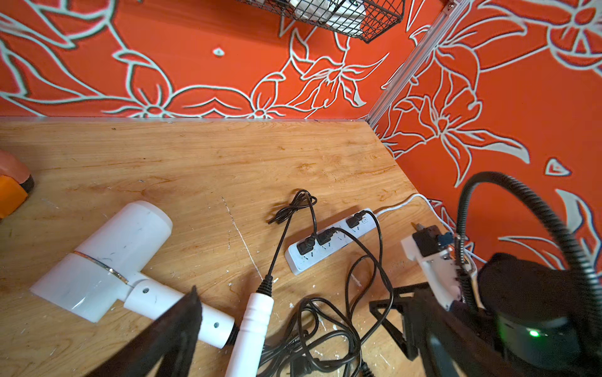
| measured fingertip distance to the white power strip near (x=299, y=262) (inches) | 11 |
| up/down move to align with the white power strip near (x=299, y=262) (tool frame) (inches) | down by 7 |
